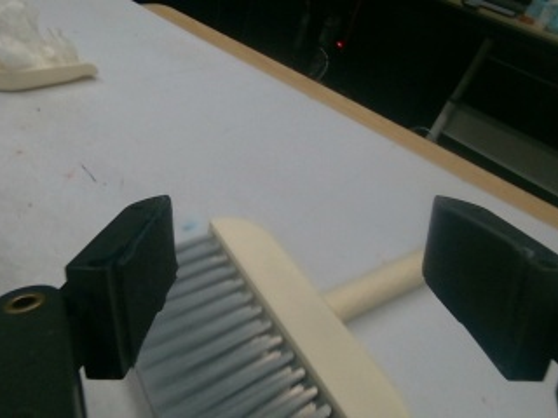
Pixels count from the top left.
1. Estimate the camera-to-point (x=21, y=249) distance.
20.9 cm or so.
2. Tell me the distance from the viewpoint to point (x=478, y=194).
39.2 cm, roughly.
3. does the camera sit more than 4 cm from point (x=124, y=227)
yes
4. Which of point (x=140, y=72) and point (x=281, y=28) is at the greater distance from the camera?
Point (x=281, y=28) is further away.
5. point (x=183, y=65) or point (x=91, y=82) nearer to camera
I'd say point (x=91, y=82).
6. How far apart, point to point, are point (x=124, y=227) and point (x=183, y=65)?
Somewhere around 42.0 cm.
